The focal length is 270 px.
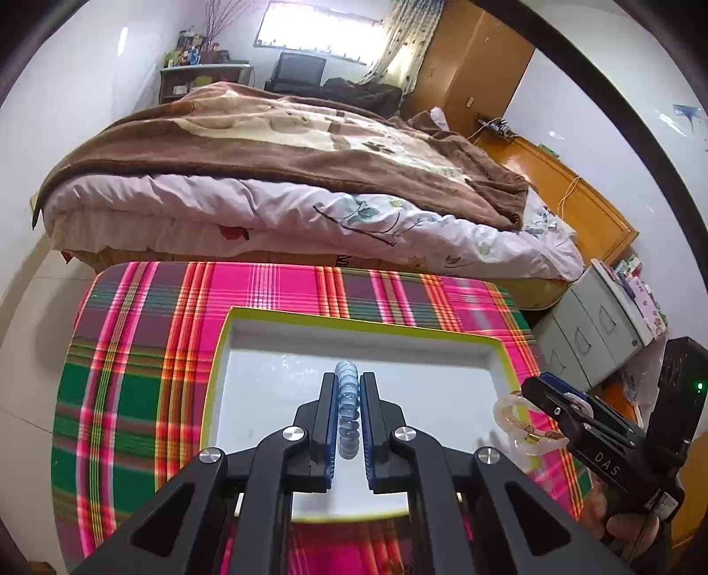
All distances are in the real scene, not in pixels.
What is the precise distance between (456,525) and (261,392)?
18.0 cm

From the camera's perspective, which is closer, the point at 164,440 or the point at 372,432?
the point at 372,432

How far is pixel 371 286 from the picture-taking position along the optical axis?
0.31 meters

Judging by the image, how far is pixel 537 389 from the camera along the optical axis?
0.532ft

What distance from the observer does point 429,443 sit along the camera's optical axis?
7.2 cm

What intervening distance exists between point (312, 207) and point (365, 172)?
0.938ft

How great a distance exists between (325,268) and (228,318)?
5.51 inches

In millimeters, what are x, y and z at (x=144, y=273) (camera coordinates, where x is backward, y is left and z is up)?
(-224, 217, 38)

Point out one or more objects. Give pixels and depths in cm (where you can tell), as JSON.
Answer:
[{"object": "pale blue spiral hair tie", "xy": [348, 409]}, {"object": "white tray", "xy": [283, 350], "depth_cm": 22.3}, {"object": "table", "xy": [133, 354], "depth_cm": 17.3}]

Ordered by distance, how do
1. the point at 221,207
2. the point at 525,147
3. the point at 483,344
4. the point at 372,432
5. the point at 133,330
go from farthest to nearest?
the point at 525,147 > the point at 221,207 > the point at 483,344 > the point at 133,330 > the point at 372,432

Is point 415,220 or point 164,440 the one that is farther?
point 415,220

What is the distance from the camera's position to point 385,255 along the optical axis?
58.1 cm

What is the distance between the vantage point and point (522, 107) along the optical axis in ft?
4.37

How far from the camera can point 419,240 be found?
58.5cm

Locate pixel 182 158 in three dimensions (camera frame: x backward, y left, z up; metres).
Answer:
(-0.442, 0.370, 0.332)

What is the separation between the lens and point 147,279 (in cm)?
22.2

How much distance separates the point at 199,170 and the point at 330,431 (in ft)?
1.89

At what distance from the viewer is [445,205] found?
740 mm
